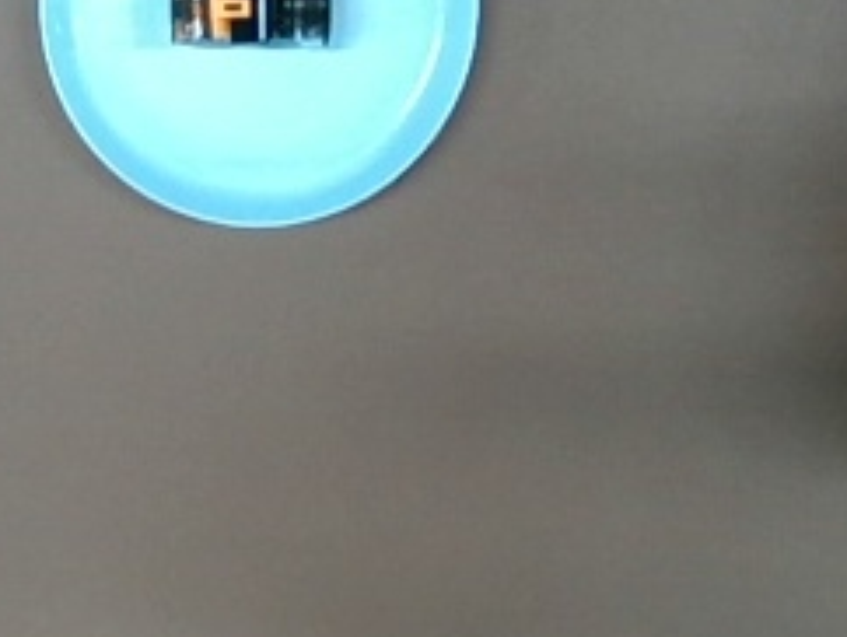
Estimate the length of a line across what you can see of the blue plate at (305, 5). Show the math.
Physical span ≈ 18.6 cm
Endpoints: (40, 5), (477, 5)
Span in pixels = 477 − 40 = 437 px
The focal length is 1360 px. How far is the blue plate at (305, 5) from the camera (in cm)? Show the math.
Distance = focal length × physical span / span in pixels = 1360 × 18.6 / 437 = 57.9 cm
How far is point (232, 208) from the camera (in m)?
0.597
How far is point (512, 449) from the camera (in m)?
0.623
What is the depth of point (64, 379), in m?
0.625
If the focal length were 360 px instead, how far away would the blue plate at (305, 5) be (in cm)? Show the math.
Distance = focal length × physical span / span in pixels = 360 × 18.6 / 437 = 15.3 cm
